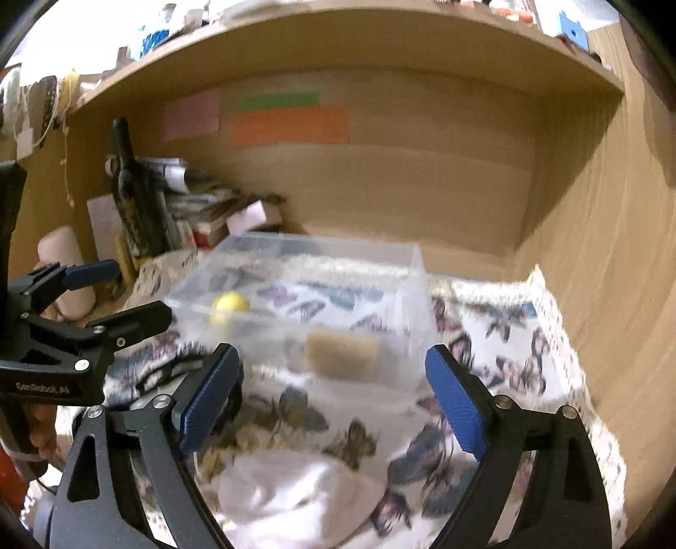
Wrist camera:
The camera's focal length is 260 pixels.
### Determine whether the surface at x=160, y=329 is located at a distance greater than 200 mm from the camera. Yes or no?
No

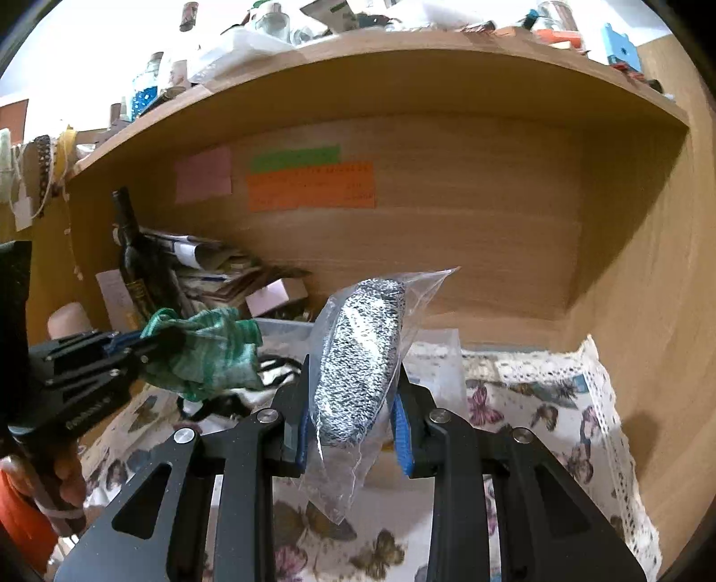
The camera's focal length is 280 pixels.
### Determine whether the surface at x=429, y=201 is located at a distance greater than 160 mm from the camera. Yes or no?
Yes

